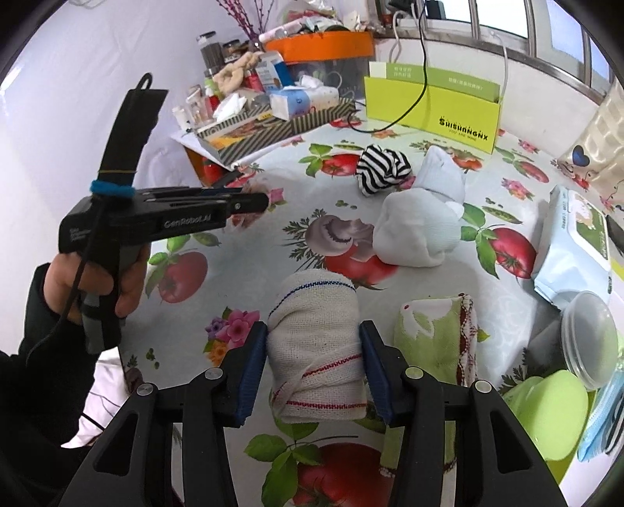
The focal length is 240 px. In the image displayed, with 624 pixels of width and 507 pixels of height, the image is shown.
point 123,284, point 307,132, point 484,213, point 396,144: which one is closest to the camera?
point 123,284

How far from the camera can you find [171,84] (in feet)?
2.105

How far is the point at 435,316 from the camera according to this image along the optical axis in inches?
5.18

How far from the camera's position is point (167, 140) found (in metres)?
0.799

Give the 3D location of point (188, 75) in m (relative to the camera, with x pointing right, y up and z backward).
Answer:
(-0.504, 0.776, -0.653)

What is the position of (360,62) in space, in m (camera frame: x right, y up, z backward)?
(0.134, 0.555, -0.473)

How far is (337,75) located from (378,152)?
43.3cm

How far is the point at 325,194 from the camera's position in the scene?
0.897ft

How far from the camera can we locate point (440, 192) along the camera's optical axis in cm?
19.2

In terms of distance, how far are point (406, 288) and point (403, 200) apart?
69mm

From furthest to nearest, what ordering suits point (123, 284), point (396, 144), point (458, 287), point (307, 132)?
point (307, 132) → point (396, 144) → point (458, 287) → point (123, 284)

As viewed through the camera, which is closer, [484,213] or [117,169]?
[117,169]

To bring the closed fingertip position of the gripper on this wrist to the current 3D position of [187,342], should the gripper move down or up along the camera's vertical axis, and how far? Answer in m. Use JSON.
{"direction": "down", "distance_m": 0.031}

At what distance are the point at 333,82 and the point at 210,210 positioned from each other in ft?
1.856

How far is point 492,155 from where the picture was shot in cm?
29.3

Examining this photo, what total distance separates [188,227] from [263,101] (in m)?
0.600

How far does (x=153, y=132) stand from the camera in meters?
0.736

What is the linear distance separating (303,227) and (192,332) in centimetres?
14.9

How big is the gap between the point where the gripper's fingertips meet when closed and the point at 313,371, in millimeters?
34

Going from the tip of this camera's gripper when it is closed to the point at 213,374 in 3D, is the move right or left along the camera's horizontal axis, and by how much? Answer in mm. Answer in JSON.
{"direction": "left", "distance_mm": 37}

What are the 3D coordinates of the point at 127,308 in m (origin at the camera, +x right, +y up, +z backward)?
(-0.150, -0.035, -0.152)

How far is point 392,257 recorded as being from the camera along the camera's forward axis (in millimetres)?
186

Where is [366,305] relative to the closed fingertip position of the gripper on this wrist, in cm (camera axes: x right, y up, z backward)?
(4.1, 0.6, -4.9)

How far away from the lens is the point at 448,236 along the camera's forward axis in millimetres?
160

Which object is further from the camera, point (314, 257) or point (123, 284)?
point (314, 257)

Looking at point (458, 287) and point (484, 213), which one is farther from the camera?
point (484, 213)
